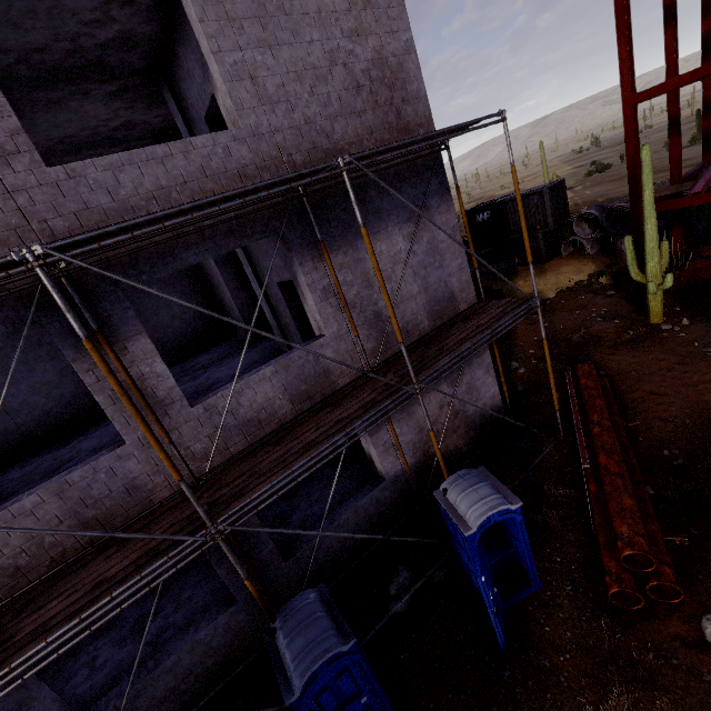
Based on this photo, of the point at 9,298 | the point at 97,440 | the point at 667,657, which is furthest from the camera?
the point at 97,440

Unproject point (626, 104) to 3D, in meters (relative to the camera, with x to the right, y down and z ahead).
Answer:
(10.08, -9.33, 13.24)

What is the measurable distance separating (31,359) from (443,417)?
1270cm

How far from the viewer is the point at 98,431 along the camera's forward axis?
10664 mm

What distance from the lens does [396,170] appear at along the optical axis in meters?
7.88

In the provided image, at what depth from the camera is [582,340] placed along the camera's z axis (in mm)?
13977

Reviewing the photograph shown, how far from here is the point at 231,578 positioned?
7012mm

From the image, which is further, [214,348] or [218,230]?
[214,348]

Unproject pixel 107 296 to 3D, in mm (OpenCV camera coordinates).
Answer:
(-3790, -907, 5426)

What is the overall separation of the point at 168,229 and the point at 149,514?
15.2 ft

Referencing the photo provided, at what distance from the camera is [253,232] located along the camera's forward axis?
645 cm

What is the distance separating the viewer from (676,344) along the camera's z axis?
12.1 m

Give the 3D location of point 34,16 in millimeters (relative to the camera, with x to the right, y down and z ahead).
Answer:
(-5293, -5605, 5871)

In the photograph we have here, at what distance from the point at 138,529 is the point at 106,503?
721 millimetres

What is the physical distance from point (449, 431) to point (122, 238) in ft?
28.0

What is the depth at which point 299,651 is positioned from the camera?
4.99 metres

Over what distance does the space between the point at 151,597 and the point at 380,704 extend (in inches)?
278

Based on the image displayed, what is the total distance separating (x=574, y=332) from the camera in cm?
1502

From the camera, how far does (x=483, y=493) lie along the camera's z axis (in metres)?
6.28

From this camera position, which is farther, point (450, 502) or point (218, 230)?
point (450, 502)

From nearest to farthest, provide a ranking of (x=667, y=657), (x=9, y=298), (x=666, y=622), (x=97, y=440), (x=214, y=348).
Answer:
(x=9, y=298) < (x=667, y=657) < (x=666, y=622) < (x=97, y=440) < (x=214, y=348)

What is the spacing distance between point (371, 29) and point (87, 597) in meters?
10.7
